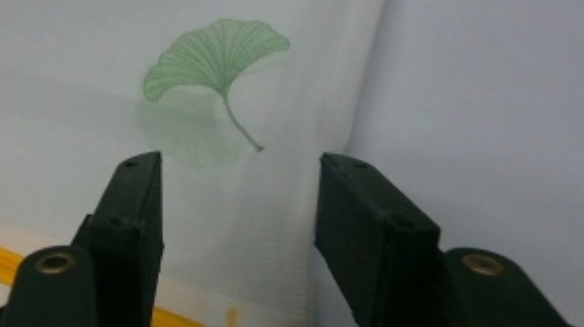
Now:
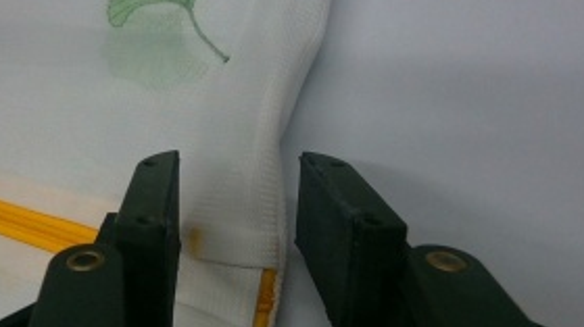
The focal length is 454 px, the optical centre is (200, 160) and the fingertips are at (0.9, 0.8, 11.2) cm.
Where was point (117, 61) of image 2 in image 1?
[153, 134]
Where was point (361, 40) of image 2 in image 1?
[386, 145]
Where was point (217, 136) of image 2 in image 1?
[252, 219]
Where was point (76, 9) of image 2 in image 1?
[111, 77]
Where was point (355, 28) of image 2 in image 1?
[380, 133]
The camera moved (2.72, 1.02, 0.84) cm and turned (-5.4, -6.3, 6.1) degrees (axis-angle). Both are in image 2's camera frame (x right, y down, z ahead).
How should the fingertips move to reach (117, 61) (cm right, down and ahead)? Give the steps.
Same point in image 1: (153, 134)
Lens distortion: small
With the camera's turn undone = (153, 134) rotated by (5.4, 6.3, -6.1) degrees = (198, 94)
Shift in x = 198 - 117 = 81 px
Pixels from centre = 198 - 200 = -2 px
Depth = (focal length * move right - pixels from centre * move ahead) / shift = (454 * 2.72 - (-2) * 0.84) / 81 = (1234.88 - (-1.68)) / 81 = 1236.56 / 81 = 15.3 cm
Right of the camera = (x - centre x) * depth / focal length = (117 - 200) * 15.3 / 454 = -2.8 cm
Down from the camera = (y - centre y) * depth / focal length = (61 - 160) * 15.3 / 454 = -3.3 cm
From the fingertips = (right, down, depth) - fingertips = (-2.8, -3.3, 15.3) - (0.9, 0.8, 11.2) = (-3.7, -4.1, 4.1) cm
Between the fingers? no
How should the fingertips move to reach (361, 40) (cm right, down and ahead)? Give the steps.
Same point in image 1: (386, 145)
Lens distortion: small
With the camera's turn undone = (386, 145) rotated by (5.4, 6.3, -6.1) degrees = (444, 76)
Shift in x = 444 - 361 = 83 px
Pixels from centre = 444 - 200 = 244 px
Depth = (focal length * move right - pixels from centre * move ahead) / shift = (454 * 2.72 - 244 * 0.84) / 83 = (1234.88 - 204.96) / 83 = 1029.92 / 83 = 12.4 cm
Right of the camera = (x - centre x) * depth / focal length = (361 - 200) * 12.4 / 454 = 4.4 cm
Down from the camera = (y - centre y) * depth / focal length = (40 - 160) * 12.4 / 454 = -3.3 cm
From the fingertips = (right, down, depth) - fingertips = (4.4, -3.3, 12.4) - (0.9, 0.8, 11.2) = (3.5, -4.1, 1.2) cm
Between the fingers? no
